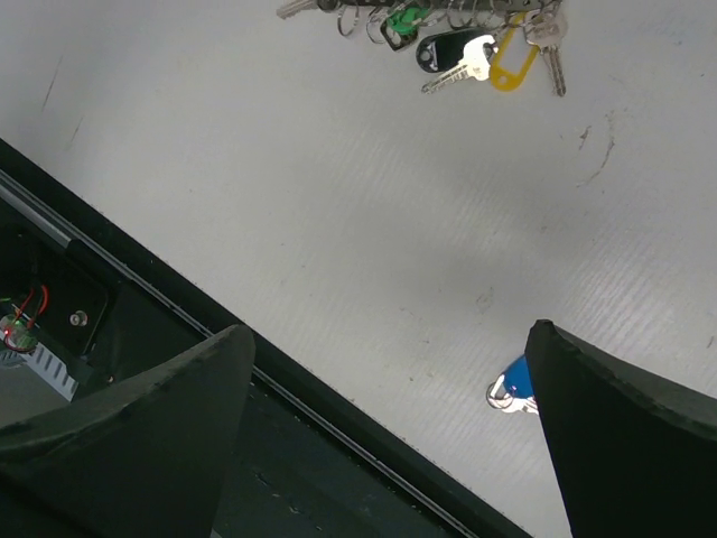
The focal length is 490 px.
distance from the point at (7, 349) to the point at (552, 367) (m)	0.512
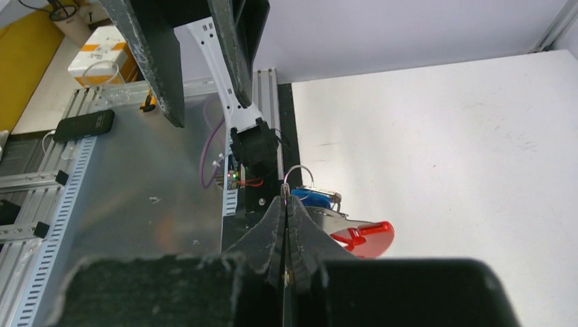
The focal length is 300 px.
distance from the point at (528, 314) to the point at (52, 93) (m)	2.724
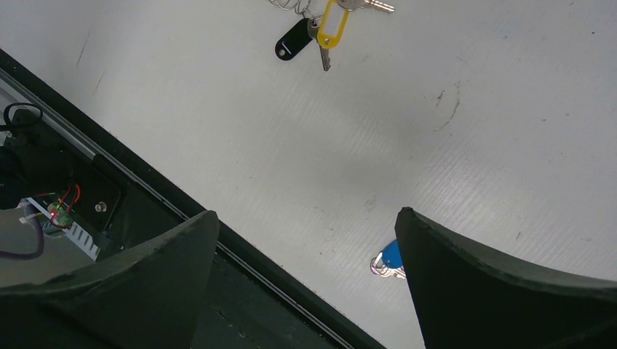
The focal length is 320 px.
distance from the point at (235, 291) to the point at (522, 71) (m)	0.364
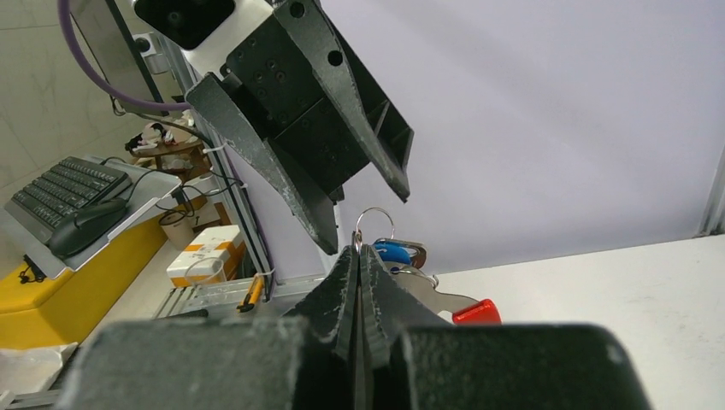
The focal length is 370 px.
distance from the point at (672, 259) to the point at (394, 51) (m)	0.690
